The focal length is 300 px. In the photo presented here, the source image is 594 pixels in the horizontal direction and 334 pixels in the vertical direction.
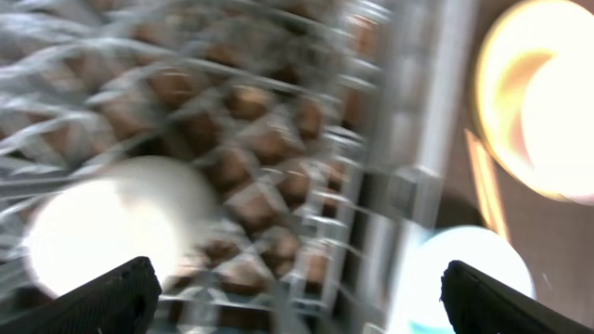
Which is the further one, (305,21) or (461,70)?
(461,70)

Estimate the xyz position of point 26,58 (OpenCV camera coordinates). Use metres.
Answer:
(-0.184, -0.073, 0.202)

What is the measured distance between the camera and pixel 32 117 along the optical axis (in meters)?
0.203

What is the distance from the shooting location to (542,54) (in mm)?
294

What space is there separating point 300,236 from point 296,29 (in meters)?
0.168

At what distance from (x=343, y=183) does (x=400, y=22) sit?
12.9cm

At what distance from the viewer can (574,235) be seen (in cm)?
31.7

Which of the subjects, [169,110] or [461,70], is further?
[461,70]

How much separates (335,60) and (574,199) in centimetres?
29.9

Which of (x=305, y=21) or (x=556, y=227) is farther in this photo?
(x=556, y=227)

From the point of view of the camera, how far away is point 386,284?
17.2cm

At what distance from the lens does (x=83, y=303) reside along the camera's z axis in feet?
0.217

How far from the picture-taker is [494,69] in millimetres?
276

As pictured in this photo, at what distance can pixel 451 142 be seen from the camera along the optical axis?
0.283m

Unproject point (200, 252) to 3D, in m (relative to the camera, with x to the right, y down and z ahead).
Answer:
(-0.076, 0.066, 0.233)

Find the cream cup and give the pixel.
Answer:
[112,227]

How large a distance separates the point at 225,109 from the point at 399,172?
138 millimetres

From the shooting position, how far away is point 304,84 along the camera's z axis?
0.246 meters
